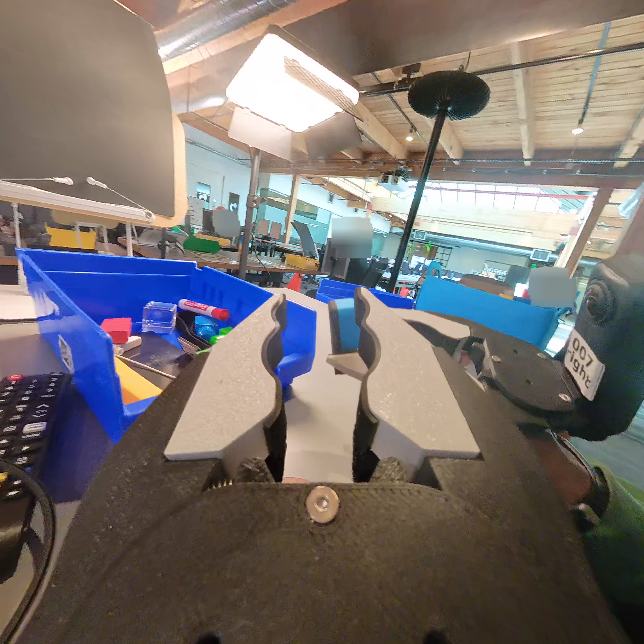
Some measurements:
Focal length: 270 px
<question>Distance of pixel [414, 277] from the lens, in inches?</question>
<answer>About 192.9 inches.</answer>
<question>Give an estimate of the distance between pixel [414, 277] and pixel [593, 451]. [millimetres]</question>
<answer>About 3408 millimetres.</answer>
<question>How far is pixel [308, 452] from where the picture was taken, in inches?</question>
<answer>About 9.7 inches.</answer>
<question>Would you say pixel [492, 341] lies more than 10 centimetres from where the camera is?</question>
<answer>Yes.</answer>
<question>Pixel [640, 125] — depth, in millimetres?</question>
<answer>About 3195 millimetres.</answer>
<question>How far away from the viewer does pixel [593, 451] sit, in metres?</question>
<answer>About 2.001 metres.</answer>
